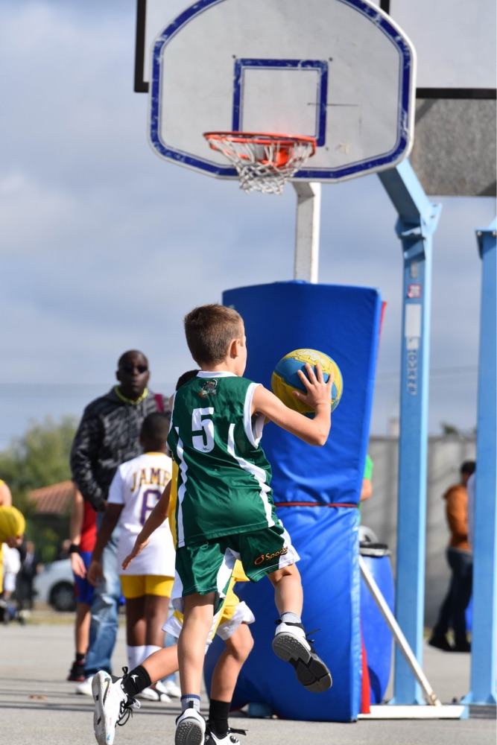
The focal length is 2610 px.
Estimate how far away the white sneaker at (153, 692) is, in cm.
1710.9
